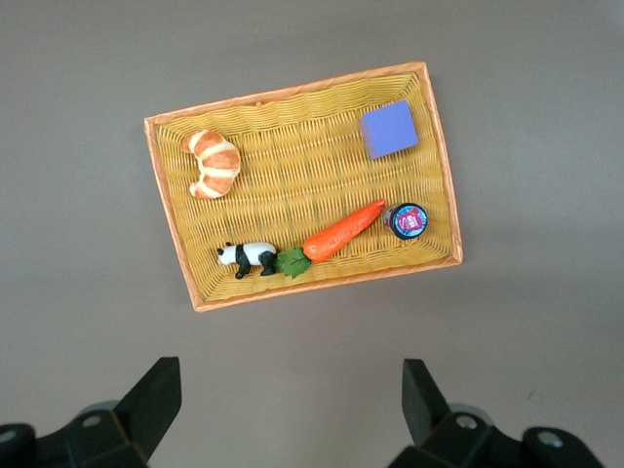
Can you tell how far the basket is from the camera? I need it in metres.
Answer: ~0.583 m
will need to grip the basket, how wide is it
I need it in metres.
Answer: ~0.281 m
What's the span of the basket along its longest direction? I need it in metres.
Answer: ~0.402 m
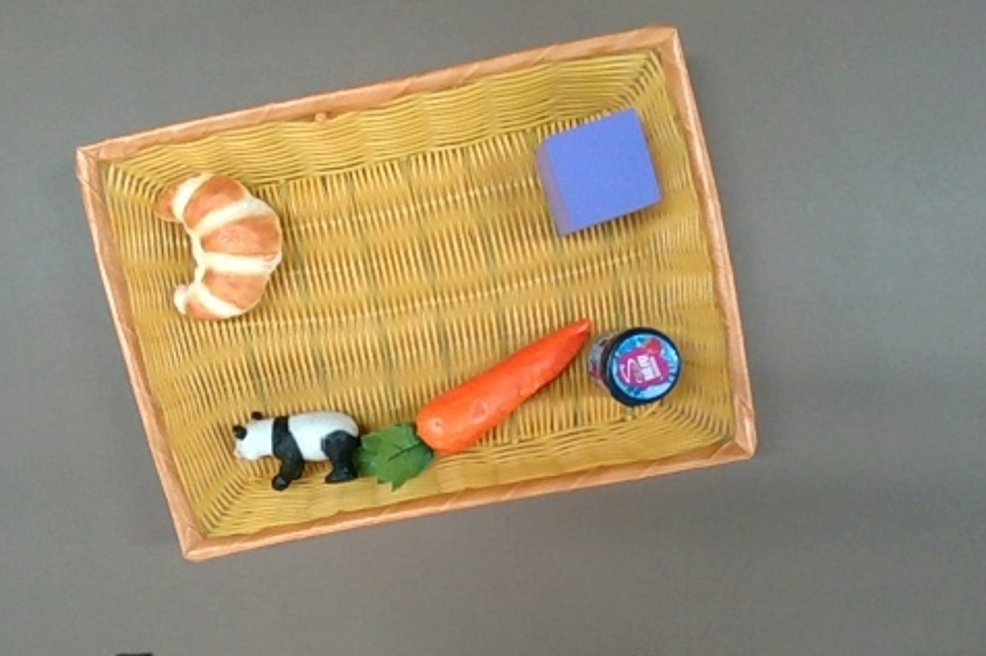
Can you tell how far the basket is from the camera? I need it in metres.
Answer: ~0.582 m
